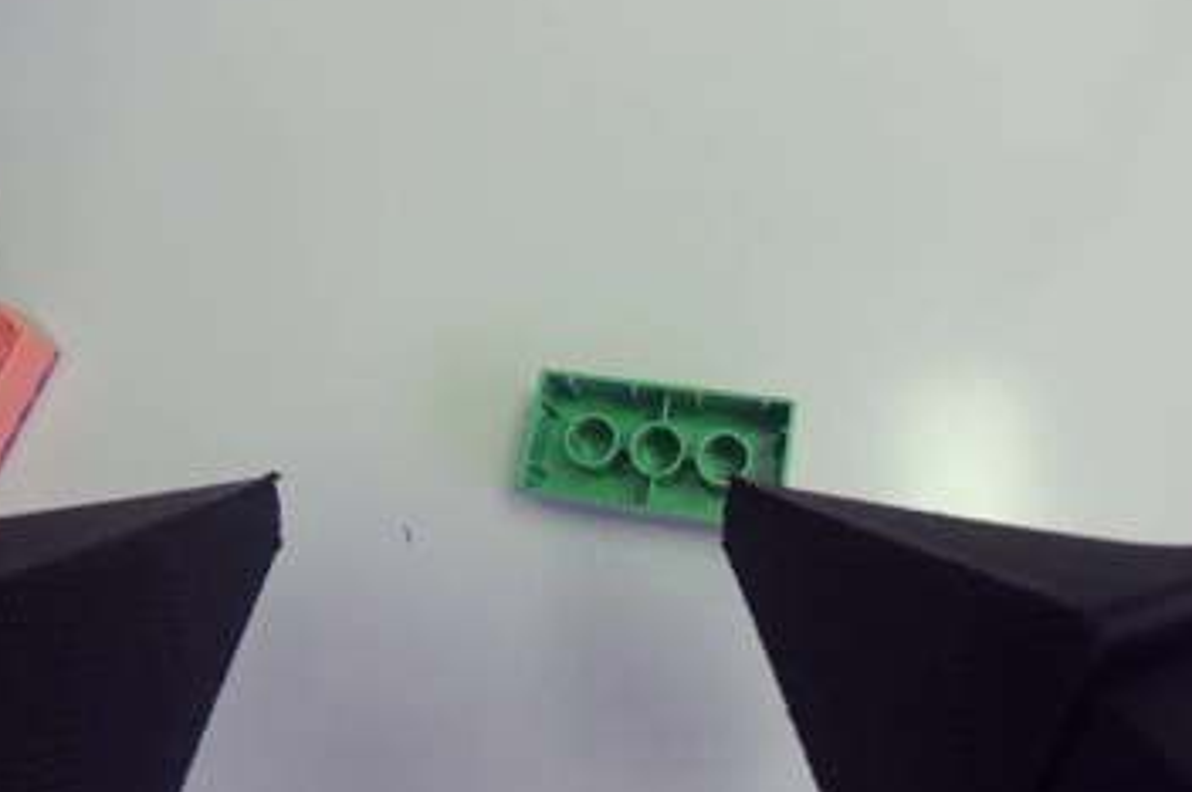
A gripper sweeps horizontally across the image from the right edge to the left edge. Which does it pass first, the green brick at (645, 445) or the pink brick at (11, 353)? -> the green brick
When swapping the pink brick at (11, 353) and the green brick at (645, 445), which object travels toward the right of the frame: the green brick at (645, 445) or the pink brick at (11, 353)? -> the pink brick
